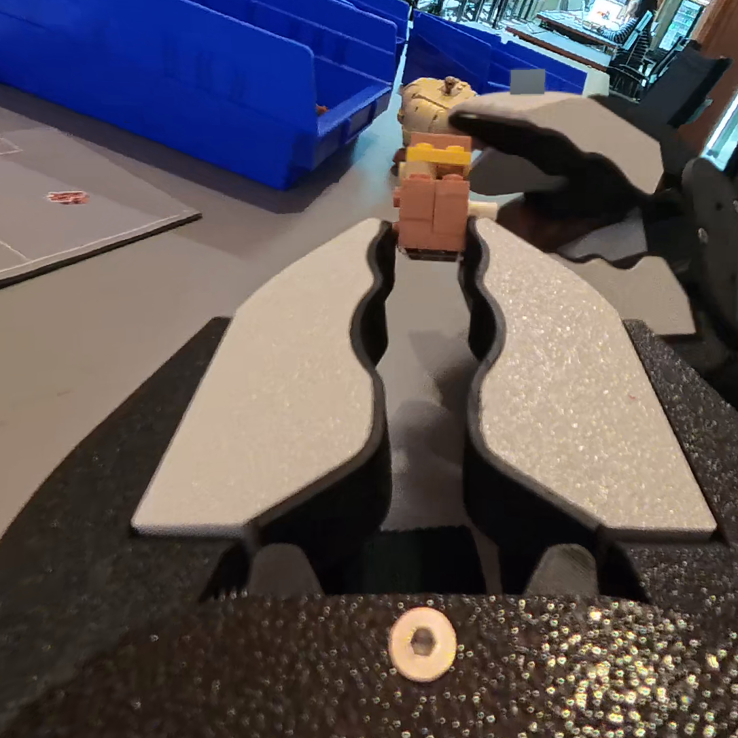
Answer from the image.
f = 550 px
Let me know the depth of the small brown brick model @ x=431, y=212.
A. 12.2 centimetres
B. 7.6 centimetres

A

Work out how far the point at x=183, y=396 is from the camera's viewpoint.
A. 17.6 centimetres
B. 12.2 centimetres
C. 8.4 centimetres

C

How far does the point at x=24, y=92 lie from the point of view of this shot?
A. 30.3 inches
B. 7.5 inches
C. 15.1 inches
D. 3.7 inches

C

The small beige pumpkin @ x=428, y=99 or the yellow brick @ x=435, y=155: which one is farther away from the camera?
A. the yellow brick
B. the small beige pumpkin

B

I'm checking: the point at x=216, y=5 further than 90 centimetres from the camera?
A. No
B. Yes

A

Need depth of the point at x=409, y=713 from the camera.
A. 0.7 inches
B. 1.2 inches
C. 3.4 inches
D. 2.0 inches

D

